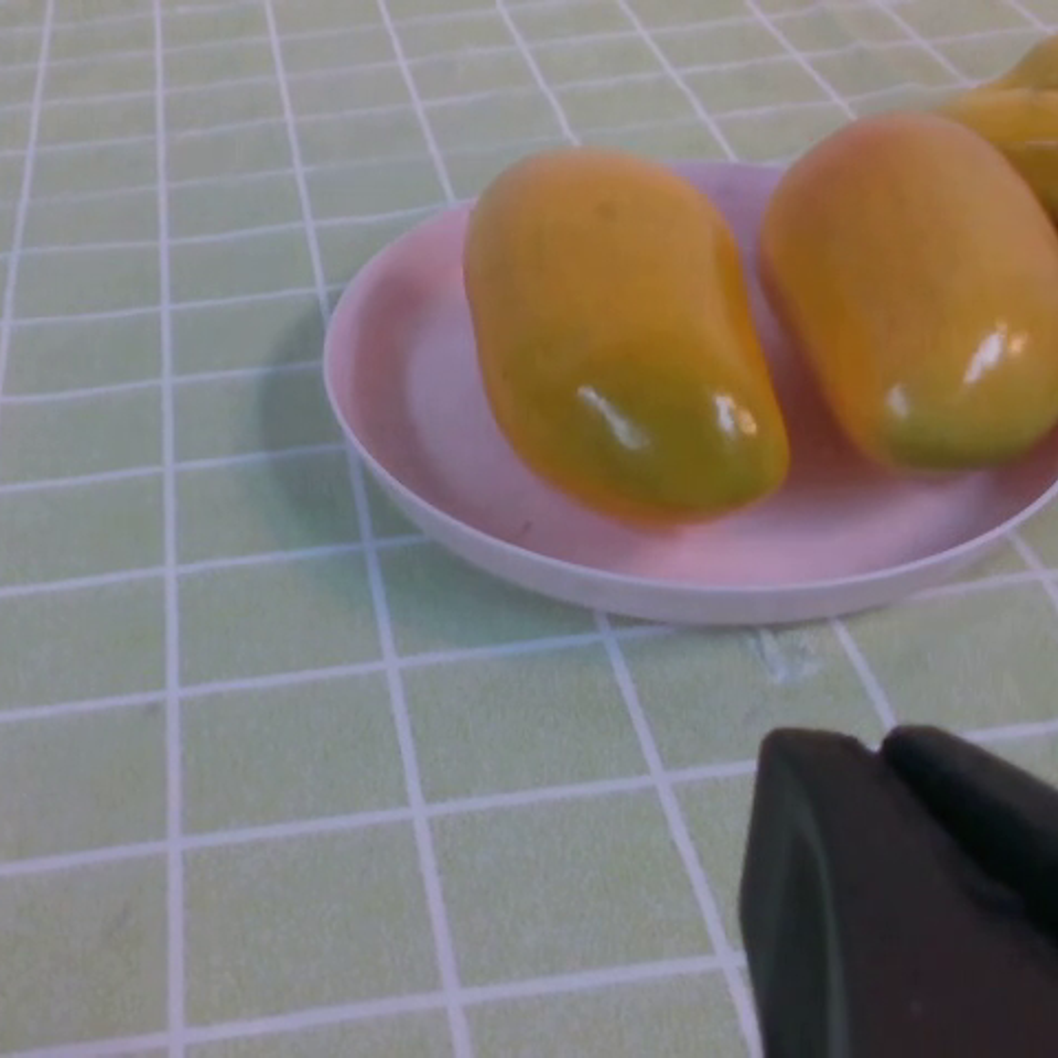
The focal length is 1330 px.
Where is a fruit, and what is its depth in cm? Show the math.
Pixel: (622, 362)
Edge pixels: (481, 371), (748, 304)
Size in pixels = √((748 - 481)² + (371 - 304)²) = 275 px
True size ≈ 6.1 cm
Distance from the camera = focal length × true size / size in pixels = 1330 × 6.1 / 275 = 29.5 cm
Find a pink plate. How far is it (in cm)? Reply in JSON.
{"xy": [851, 538], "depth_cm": 30.8}
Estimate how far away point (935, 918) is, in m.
0.079
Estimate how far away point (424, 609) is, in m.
0.307
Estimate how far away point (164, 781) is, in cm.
27.6
